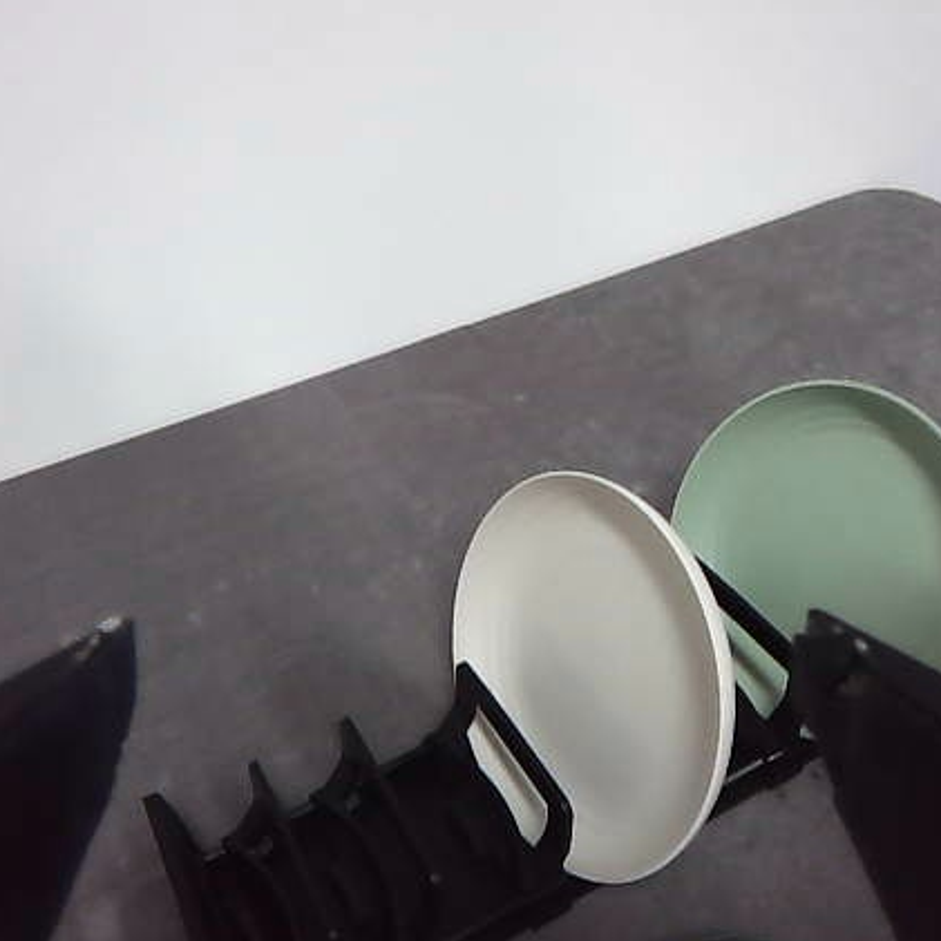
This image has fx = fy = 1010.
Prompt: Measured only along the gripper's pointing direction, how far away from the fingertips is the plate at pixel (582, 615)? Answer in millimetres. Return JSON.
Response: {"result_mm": 353}

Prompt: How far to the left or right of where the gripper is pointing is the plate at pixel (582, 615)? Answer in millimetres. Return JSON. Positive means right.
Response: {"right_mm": 60}

